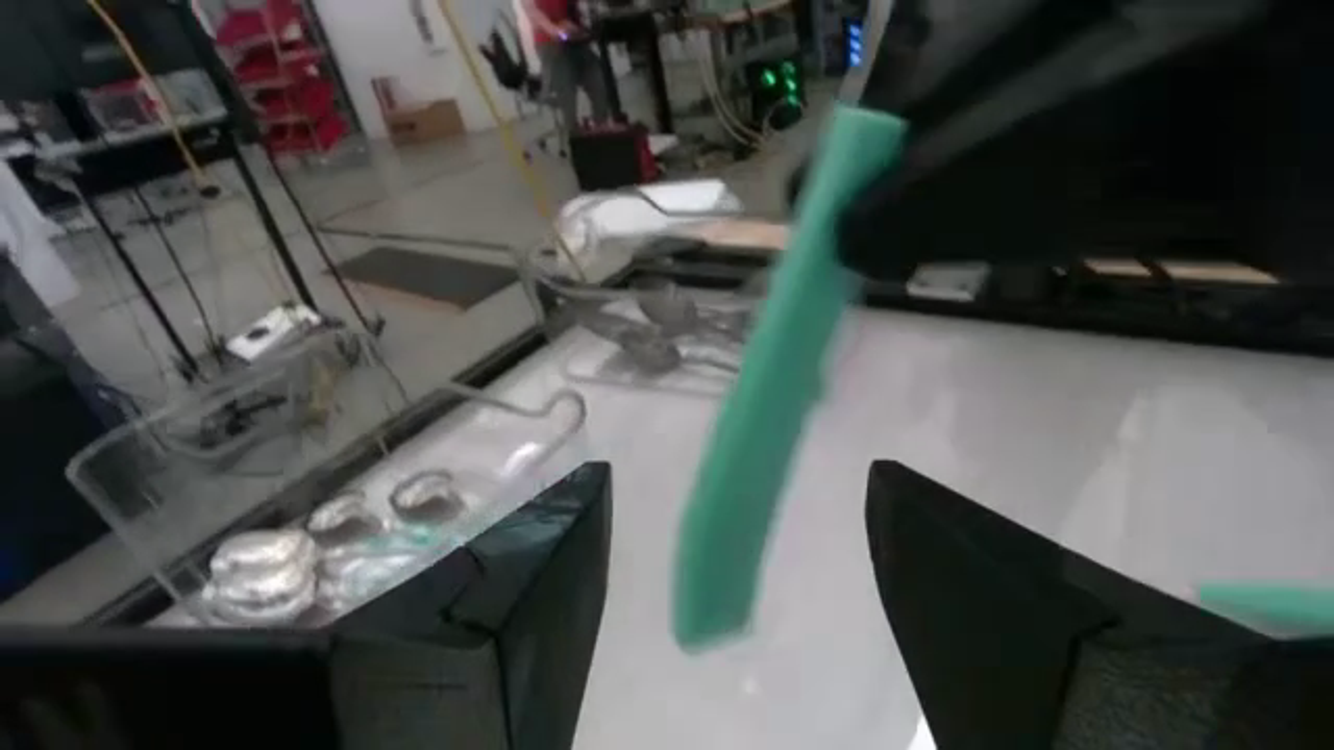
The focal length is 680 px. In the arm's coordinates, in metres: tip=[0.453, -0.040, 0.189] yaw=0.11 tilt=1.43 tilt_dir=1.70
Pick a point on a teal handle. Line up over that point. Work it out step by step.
Teal handle: pixel (757, 434)
Going straight down, the gripper lands at: (735, 498)
Gap right in the picture ≈ 0.005 m
Gap up in the picture ≈ -0.002 m
Picture right, in the arm's axes = (cos(yaw), sin(yaw)) = (cos(0.11), sin(0.11)) = (0.994, 0.110)
Picture up, in the arm's axes = (-sin(yaw), cos(yaw)) = (-0.110, 0.994)
Move = gap right × picture right + gap up × picture up = 0.005 × (0.994, 0.110) + (-0.002) × (-0.110, 0.994) = (0.005, -0.001) m
Target = tip + move = (0.453, -0.040) + (0.005, -0.001) = (0.458, -0.041) m
Length of the move = √(0.005² + (-0.001)²) = 0.005 m
Already lined up (within 0.02 m)? 0.005 < 0.02, so yes
